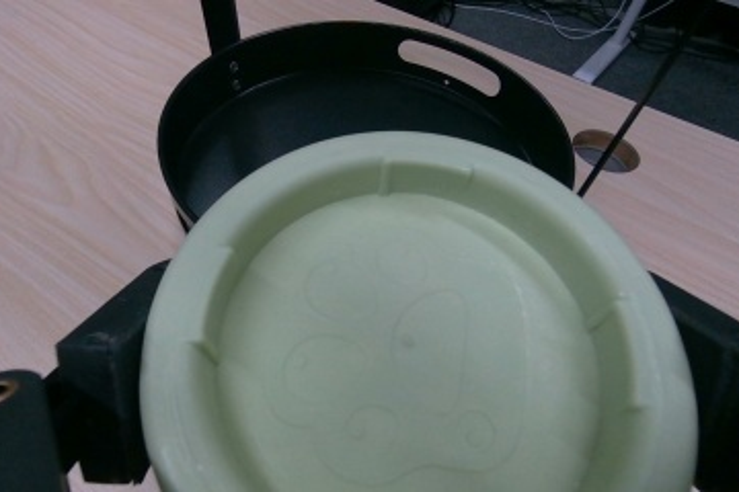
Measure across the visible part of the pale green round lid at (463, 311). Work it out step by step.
True size ≈ 8.1 cm
Endpoints: (152, 311), (668, 311)
Apparent size = 668 - 152 = 516 px
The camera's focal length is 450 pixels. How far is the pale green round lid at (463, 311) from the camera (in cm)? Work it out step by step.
Distance = focal length * true size / apparent size = 450 * 8.1 / 516 = 7.1 cm
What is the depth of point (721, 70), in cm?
160.7
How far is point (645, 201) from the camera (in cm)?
30.5
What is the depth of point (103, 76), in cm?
35.4
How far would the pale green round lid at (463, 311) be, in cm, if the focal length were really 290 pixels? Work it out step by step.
Distance = focal length * true size / apparent size = 290 * 8.1 / 516 = 4.6 cm
